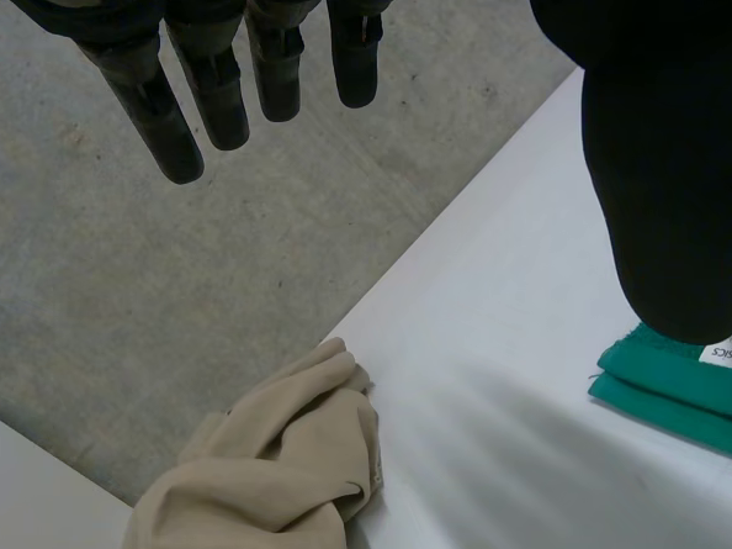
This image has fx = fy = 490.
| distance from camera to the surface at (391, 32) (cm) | 68 |
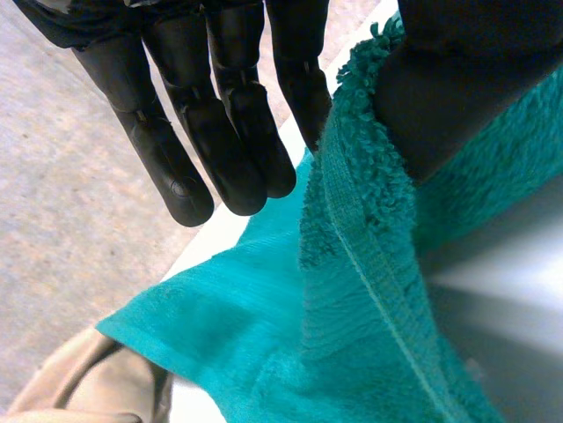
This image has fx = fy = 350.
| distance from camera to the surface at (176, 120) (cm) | 65 |
